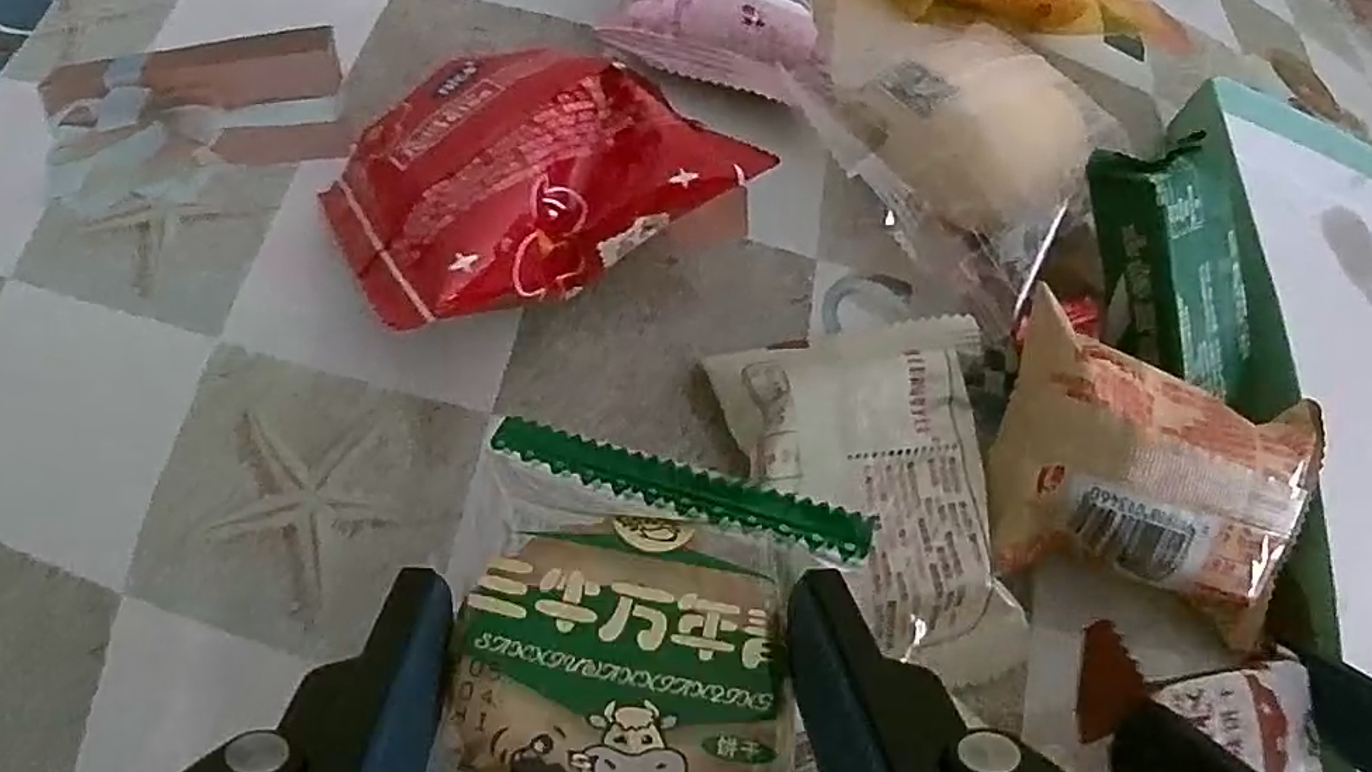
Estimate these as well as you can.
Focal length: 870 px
1. What's the depth of the red pack in this frame (centimeters)? Answer in JSON.
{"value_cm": 16.3}
2. From this photo, how wide is the red pack (centimeters)? Answer in JSON.
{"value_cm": 7.4}
